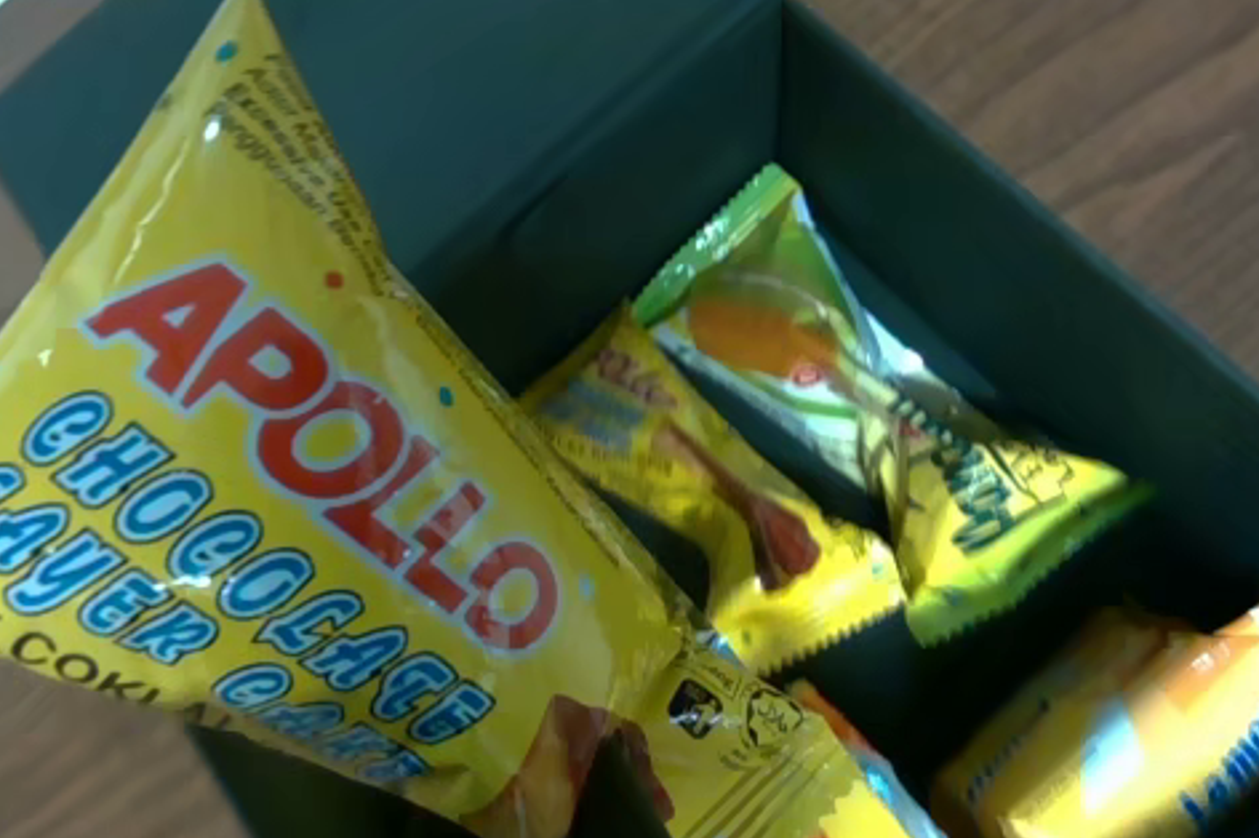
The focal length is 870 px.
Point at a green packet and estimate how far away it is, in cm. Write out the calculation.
Pixel: (748, 308)
Edge pixels: (698, 232), (1042, 575)
Apparent size = √((1042 − 698)² + (575 − 232)²) = 486 px
Actual size ≈ 11.8 cm
Distance = focal length × actual size / apparent size = 870 × 11.8 / 486 = 21.1 cm
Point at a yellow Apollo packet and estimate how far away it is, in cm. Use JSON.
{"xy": [801, 567], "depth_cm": 19.3}
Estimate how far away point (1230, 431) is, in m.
0.15
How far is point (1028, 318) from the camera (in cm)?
18.8
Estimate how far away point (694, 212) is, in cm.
22.8
